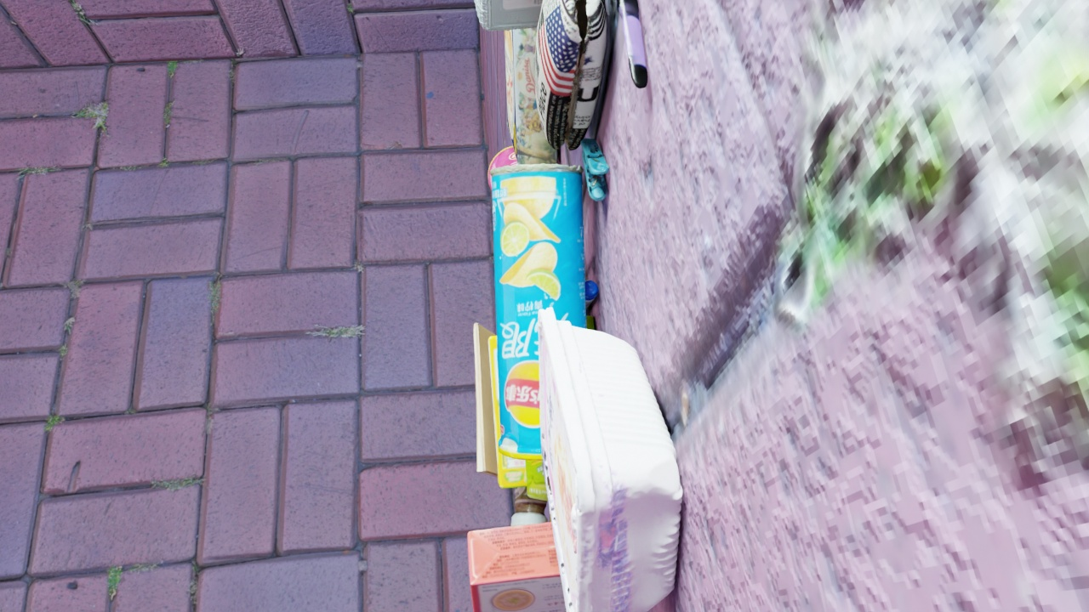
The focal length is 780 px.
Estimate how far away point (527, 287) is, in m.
0.545
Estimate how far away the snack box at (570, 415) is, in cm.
66.6
